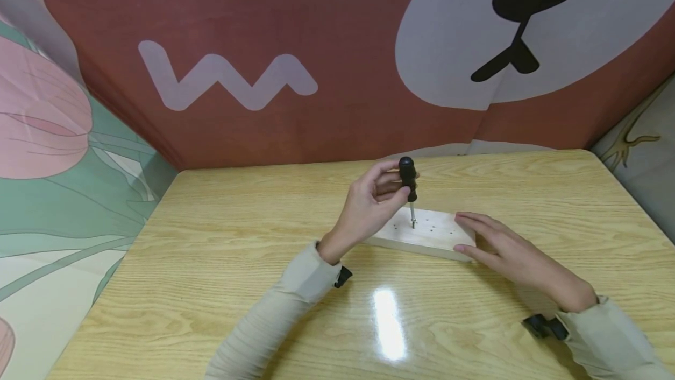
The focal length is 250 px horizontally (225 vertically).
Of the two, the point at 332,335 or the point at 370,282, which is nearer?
the point at 332,335

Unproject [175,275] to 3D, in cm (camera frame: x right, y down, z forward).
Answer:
(-31.9, 18.8, 49.6)

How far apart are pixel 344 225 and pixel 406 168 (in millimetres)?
113

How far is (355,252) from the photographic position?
468 mm

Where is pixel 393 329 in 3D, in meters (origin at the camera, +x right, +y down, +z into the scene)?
(0.085, 0.231, 0.384)

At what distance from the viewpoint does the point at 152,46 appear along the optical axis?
1.248ft

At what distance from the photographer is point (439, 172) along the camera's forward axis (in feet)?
1.866

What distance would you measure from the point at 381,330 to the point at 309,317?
0.114 meters

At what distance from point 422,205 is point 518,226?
0.165m

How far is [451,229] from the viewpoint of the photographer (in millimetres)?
437

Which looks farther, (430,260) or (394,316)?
(430,260)

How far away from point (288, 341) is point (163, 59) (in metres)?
0.529

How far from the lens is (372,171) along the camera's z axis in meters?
0.327

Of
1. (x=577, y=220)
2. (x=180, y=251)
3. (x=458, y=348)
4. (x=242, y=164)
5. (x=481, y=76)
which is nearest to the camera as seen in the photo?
(x=458, y=348)

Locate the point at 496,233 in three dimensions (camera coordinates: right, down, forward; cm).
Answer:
(22.6, 6.9, 36.6)

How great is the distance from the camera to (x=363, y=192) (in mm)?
321

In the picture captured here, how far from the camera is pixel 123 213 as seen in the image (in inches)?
20.95

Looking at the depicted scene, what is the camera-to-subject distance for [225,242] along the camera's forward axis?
0.528 meters

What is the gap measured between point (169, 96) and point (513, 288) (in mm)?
682

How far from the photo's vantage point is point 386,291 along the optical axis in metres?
0.421

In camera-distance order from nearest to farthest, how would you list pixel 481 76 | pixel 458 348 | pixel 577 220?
pixel 458 348 < pixel 481 76 < pixel 577 220

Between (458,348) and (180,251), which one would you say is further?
(180,251)

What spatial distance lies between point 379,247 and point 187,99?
1.525 feet
